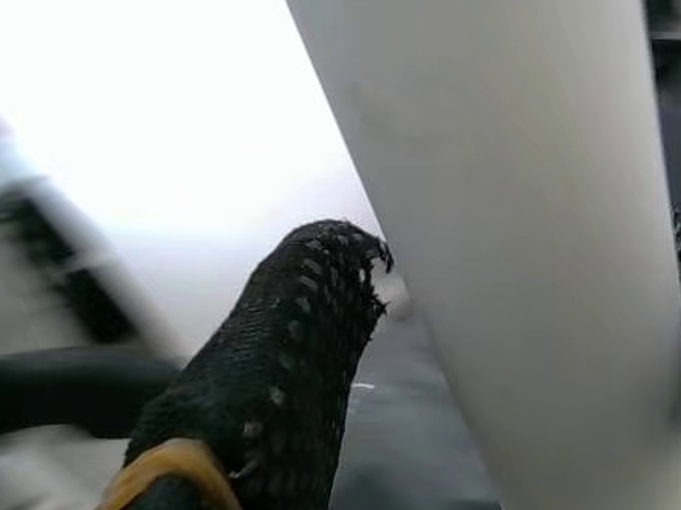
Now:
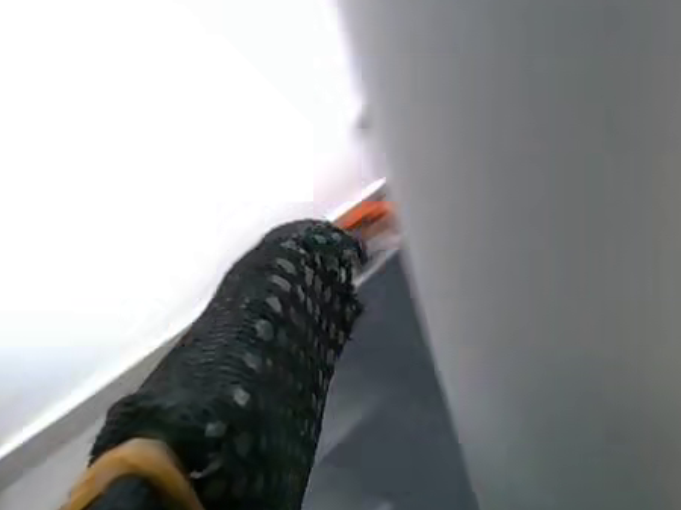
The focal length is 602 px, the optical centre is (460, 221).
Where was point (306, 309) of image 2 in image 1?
on the gripper
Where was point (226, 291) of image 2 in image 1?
on the gripper
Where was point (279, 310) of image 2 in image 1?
on the gripper
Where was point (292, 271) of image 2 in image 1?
on the gripper
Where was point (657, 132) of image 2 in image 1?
out of view
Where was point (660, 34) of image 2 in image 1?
out of view
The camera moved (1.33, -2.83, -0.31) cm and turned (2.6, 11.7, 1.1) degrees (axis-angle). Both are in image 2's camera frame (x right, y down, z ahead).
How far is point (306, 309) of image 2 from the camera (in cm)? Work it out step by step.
In image 1: it moves with the camera, so can't triangulate
Depth by eye ≈ 7.2 cm
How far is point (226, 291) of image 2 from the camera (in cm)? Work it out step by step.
In image 1: it moves with the camera, so can't triangulate
Depth by eye ≈ 7.5 cm
